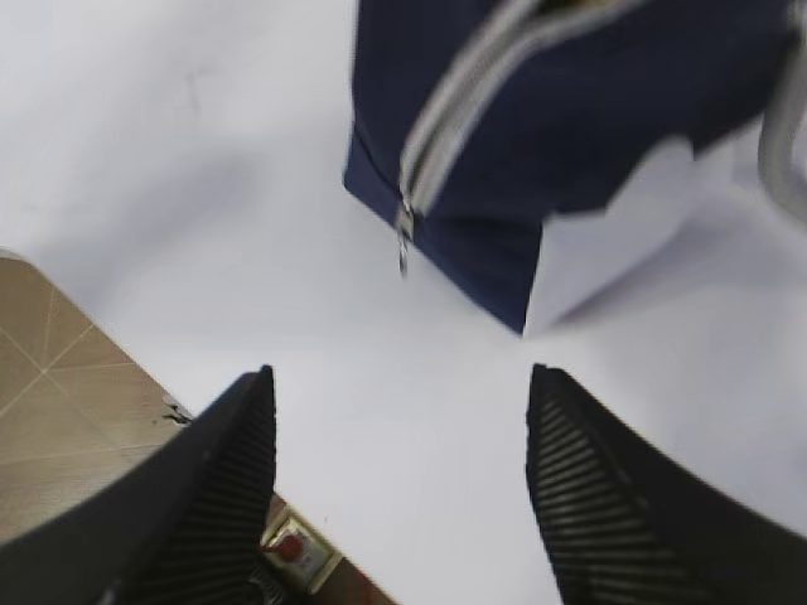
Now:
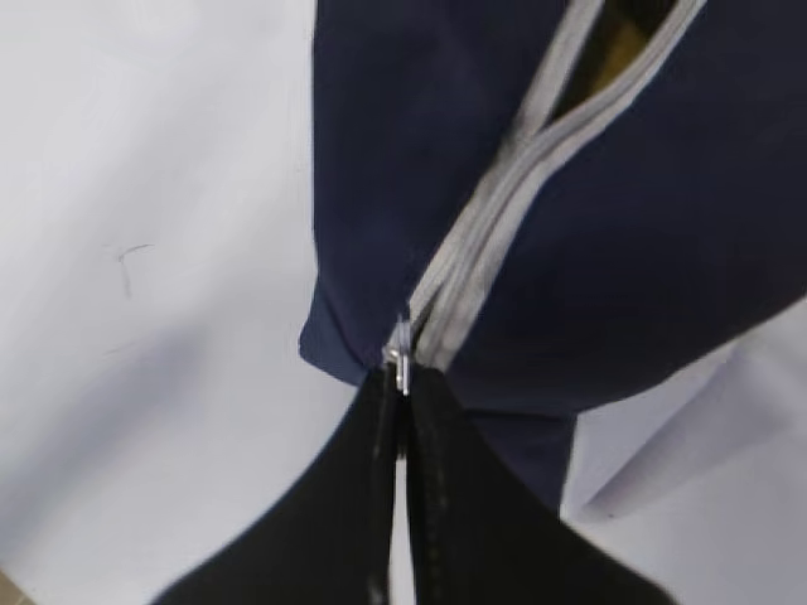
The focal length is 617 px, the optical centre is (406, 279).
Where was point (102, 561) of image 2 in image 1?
[167, 324]
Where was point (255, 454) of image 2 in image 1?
[296, 263]
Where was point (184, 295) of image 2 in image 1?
[244, 122]
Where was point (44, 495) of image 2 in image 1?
[119, 268]
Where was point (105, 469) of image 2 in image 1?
[171, 255]
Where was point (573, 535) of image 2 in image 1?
on the gripper
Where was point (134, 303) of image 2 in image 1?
[199, 121]
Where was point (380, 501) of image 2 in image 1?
on the gripper
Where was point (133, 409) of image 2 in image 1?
[195, 211]
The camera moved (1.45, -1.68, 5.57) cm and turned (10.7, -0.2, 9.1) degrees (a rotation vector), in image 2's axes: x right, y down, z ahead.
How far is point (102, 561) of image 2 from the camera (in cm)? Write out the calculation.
In image 1: (167, 324)
Lens distortion: small
Without the rotation = (167, 324) rotated by (-10.7, 0.2, -9.1) degrees = (180, 481)
Parallax in y = 481 - 561 = -80 px
Pixels from centre = 481 - 279 = 202 px
Depth = (focal length * move down - pixels from centre * move ahead) / parallax = (617 * (-1.68) - 202 * 5.57) / (-80) = (-1036.56 - 1125.14) / (-80) = -2161.7 / (-80) = 27.0 cm
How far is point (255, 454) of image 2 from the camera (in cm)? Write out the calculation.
In image 1: (296, 263)
Lens distortion: small
Without the rotation = (296, 263) rotated by (-10.7, 0.2, -9.1) degrees = (305, 396)
Parallax in y = 396 - 454 = -58 px
Pixels from centre = 396 - 279 = 117 px
Depth = (focal length * move down - pixels from centre * move ahead) / parallax = (617 * (-1.68) - 117 * 5.57) / (-58) = (-1036.56 - 651.69) / (-58) = -1688.25 / (-58) = 29.1 cm
